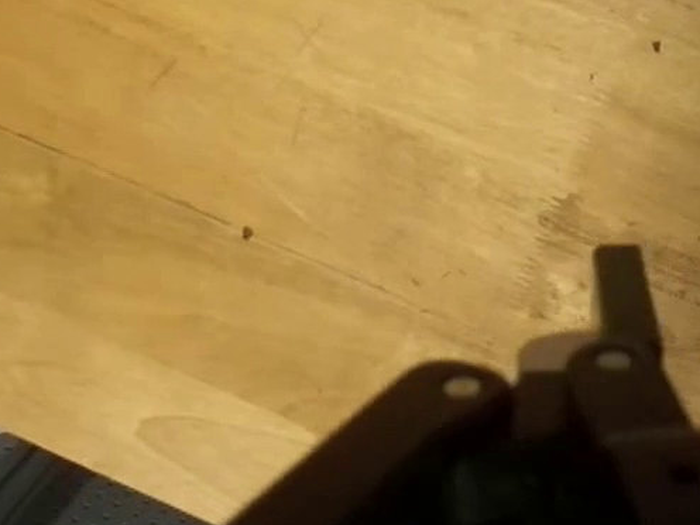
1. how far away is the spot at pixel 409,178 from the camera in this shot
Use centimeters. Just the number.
43.2
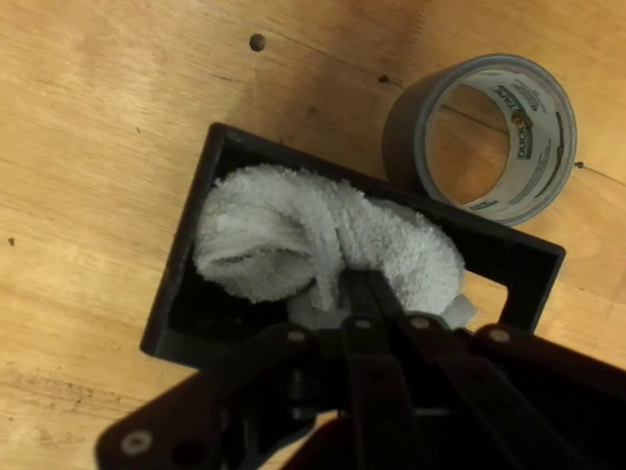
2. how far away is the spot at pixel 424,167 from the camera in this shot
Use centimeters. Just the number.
25.2
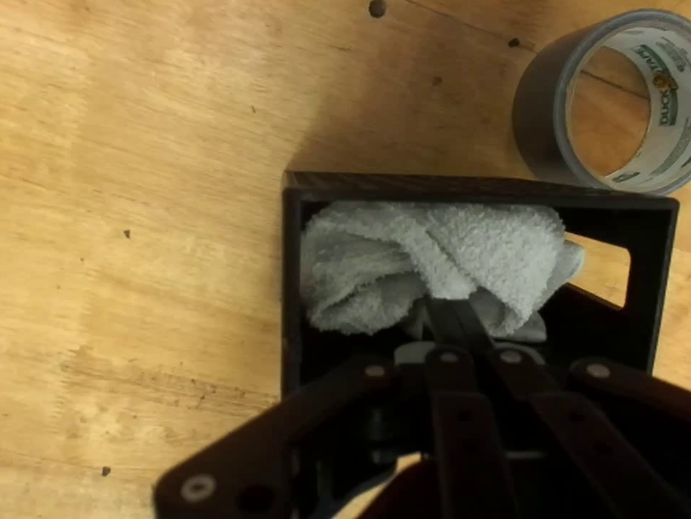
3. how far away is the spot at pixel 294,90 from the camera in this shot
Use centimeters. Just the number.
28.1
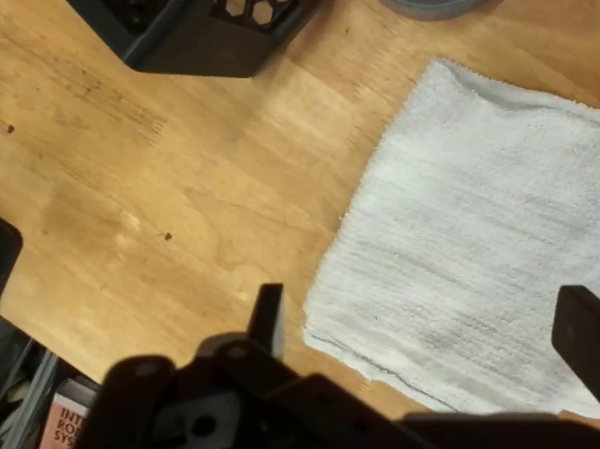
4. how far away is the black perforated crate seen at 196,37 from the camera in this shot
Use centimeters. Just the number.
21.2
